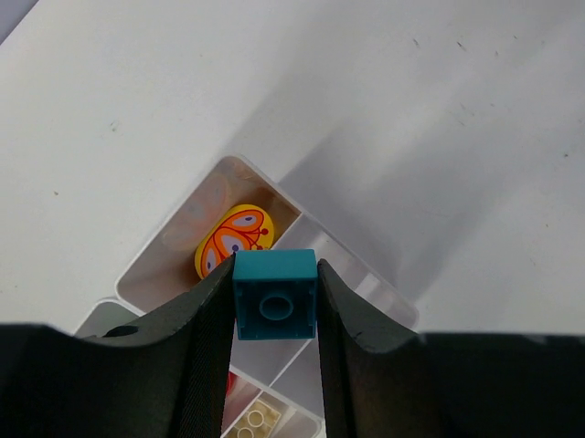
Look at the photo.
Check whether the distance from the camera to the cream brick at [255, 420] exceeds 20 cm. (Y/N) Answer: Y
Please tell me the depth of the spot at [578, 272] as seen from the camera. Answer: roughly 28.0 cm
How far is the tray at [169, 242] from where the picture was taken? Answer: roughly 19.9 cm
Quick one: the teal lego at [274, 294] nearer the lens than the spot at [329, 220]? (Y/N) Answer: Y
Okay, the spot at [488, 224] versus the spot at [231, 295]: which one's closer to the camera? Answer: the spot at [231, 295]
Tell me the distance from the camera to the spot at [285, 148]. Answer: roughly 30.9 cm
